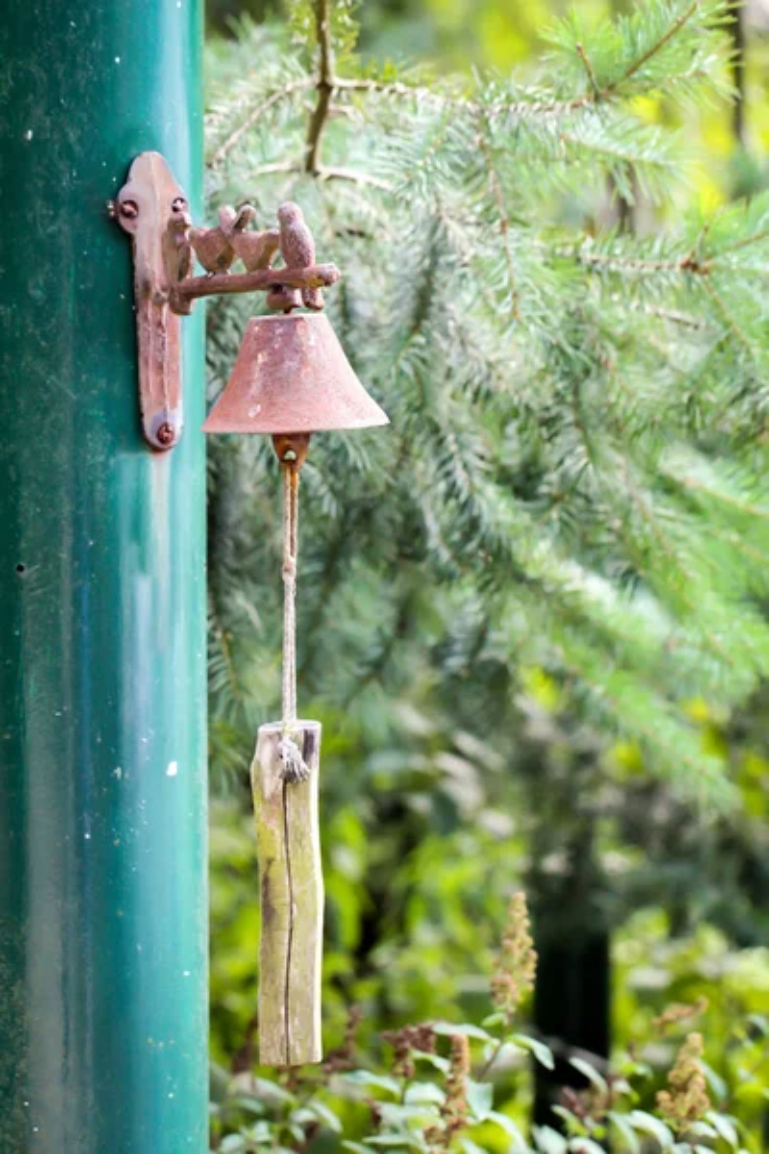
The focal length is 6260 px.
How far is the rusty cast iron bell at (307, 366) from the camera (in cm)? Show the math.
Edge pixels: (203, 428), (387, 417)
Actual size ≈ 9.5 cm
Size in the image = √((387 - 203)² + (428 - 417)²) = 184 px
Distance = focal length · actual size / size in the image = 6260 · 9.5 / 184 = 323.2 cm
